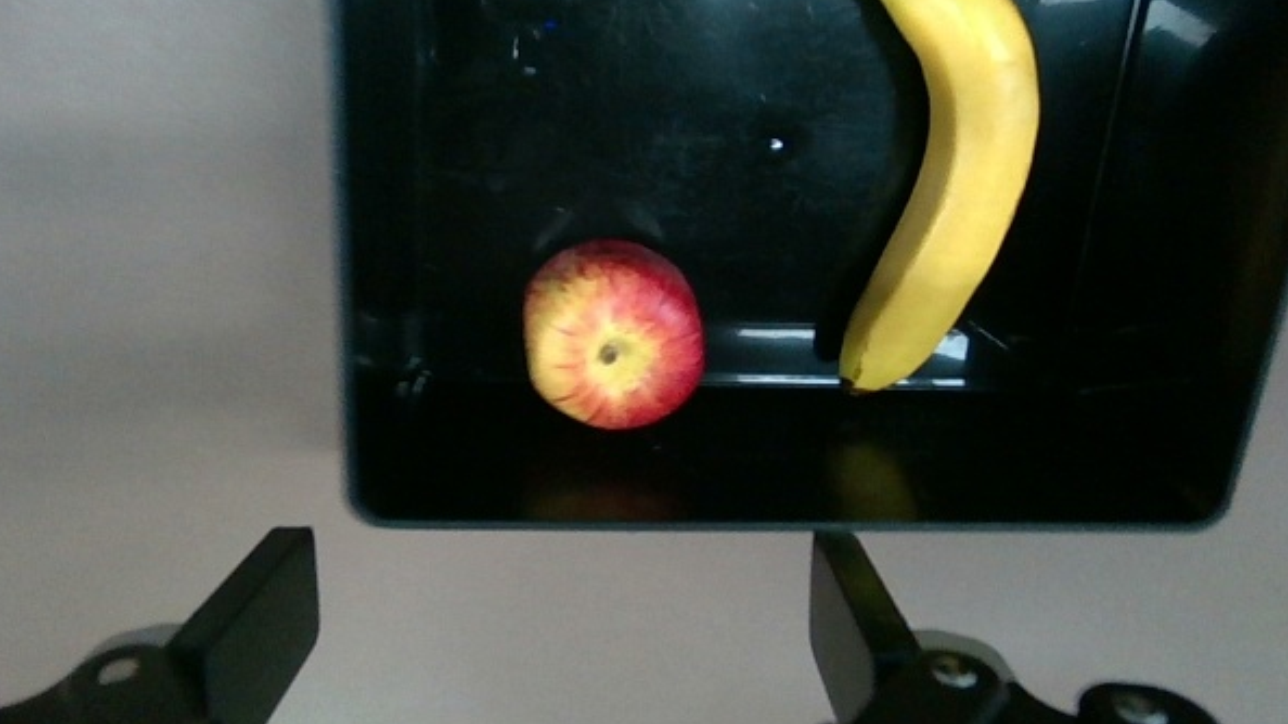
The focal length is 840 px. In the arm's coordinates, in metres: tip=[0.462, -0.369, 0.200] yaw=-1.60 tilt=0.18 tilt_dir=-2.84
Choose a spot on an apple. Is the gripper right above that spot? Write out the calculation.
Apple: pixel (612, 319)
Spot straight below the gripper: (563, 326)
Offset right in the picture ≈ 0.018 m
Offset up in the picture ≈ 0.002 m
Picture right, in the arm's axes = (cos(yaw), sin(yaw)) = (cos(-1.60), sin(-1.60)) = (-0.029, -1.000)
Picture up, in the arm's axes = (-sin(yaw), cos(yaw)) = (1.000, -0.029)
Move = offset right × picture right + offset up × picture up = 0.018 × (-0.029, -1.000) + 0.002 × (1.000, -0.029) = (0.001, -0.018) m
New position = tip + move = (0.462, -0.369) + (0.001, -0.018) = (0.463, -0.387) m
Distance to move = √(0.001² + (-0.018)²) = 0.018 m
Lined up (within 0.02 m)? 0.018 < 0.02, so yes
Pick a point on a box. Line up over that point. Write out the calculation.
Box: pixel (593, 37)
Spot straight below the gripper: (563, 326)
Offset right in the picture ≈ 0.015 m
Offset up in the picture ≈ 0.101 m
Picture right, in the arm's axes = (cos(yaw), sin(yaw)) = (cos(-1.60), sin(-1.60)) = (-0.029, -1.000)
Picture up, in the arm's axes = (-sin(yaw), cos(yaw)) = (1.000, -0.029)
Move = offset right × picture right + offset up × picture up = 0.015 × (-0.029, -1.000) + 0.101 × (1.000, -0.029) = (0.101, -0.018) m
New position = tip + move = (0.462, -0.369) + (0.101, -0.018) = (0.563, -0.387) m
Distance to move = √(0.101² + (-0.018)²) = 0.103 m
Lined up already (within 0.02 m)? 0.103 ≥ 0.02, so no
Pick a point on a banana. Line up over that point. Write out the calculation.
Banana: pixel (963, 27)
Spot straight below the gripper: (563, 326)
Offset right in the picture ≈ 0.152 m
Offset up in the picture ≈ 0.103 m
Picture right, in the arm's axes = (cos(yaw), sin(yaw)) = (cos(-1.60), sin(-1.60)) = (-0.029, -1.000)
Picture up, in the arm's axes = (-sin(yaw), cos(yaw)) = (1.000, -0.029)
Move = offset right × picture right + offset up × picture up = 0.152 × (-0.029, -1.000) + 0.103 × (1.000, -0.029) = (0.099, -0.155) m
New position = tip + move = (0.462, -0.369) + (0.099, -0.155) = (0.561, -0.524) m
Distance to move = √(0.099² + (-0.155)²) = 0.184 m
Lined up already (within 0.02 m)? 0.184 ≥ 0.02, so no
